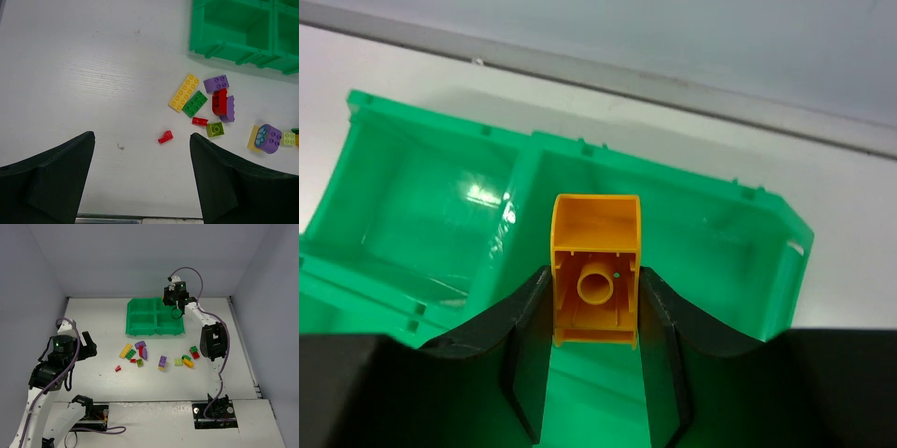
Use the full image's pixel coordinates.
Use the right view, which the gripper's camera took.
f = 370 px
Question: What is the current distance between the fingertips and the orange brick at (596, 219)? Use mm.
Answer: My estimate: 22 mm.

